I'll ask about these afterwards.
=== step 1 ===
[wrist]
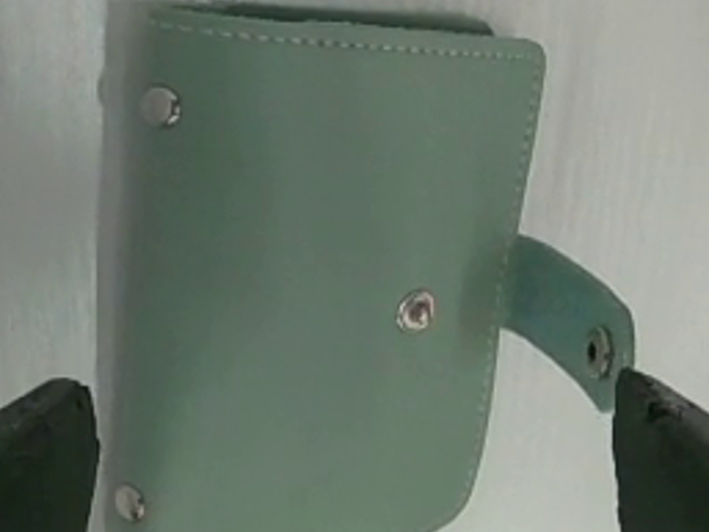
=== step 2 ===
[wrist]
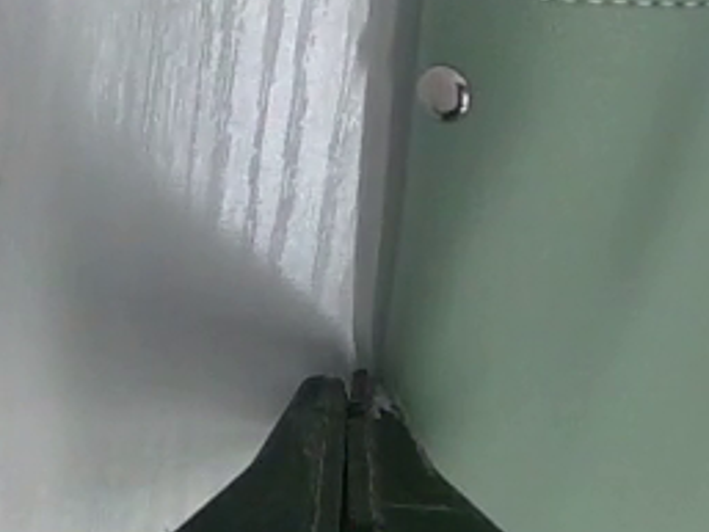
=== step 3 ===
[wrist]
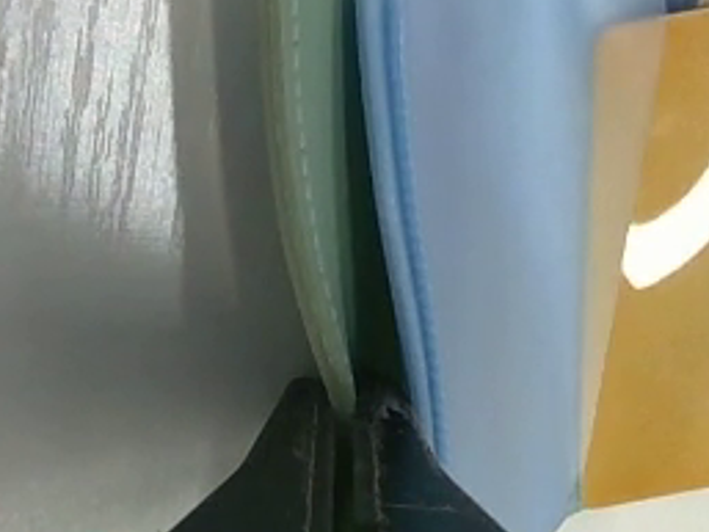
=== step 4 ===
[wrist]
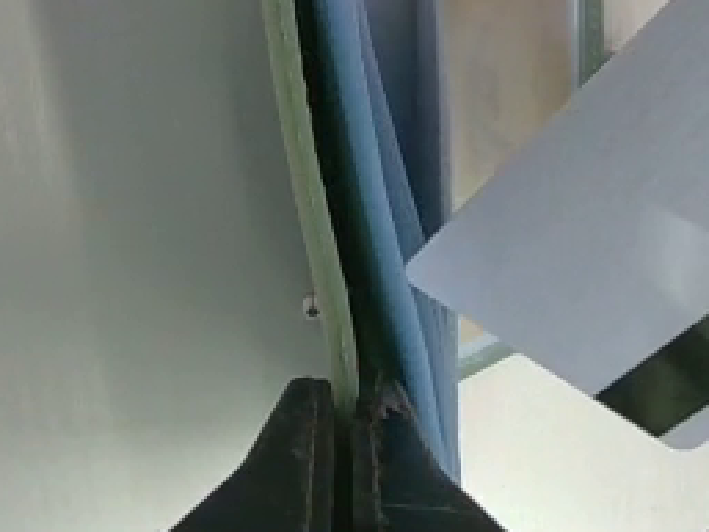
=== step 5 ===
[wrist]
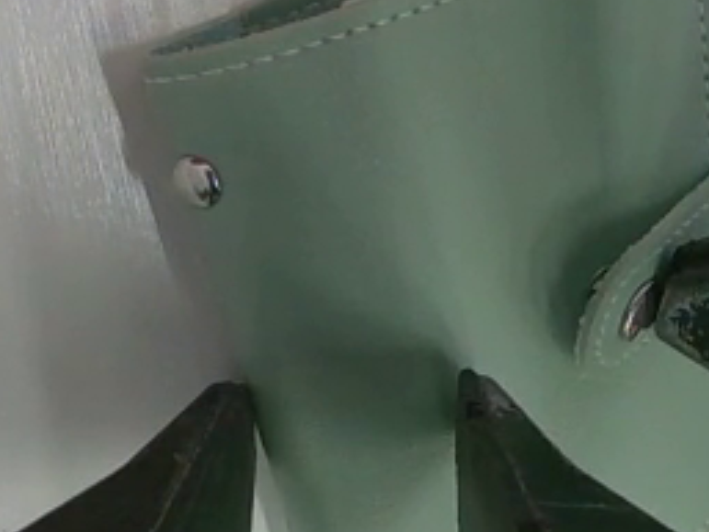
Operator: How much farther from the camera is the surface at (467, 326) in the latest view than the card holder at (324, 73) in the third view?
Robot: 0.026 m
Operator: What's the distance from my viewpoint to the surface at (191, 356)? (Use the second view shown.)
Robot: 0.138 m
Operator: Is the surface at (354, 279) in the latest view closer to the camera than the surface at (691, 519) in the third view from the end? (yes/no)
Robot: yes
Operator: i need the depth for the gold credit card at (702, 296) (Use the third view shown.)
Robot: 0.169 m
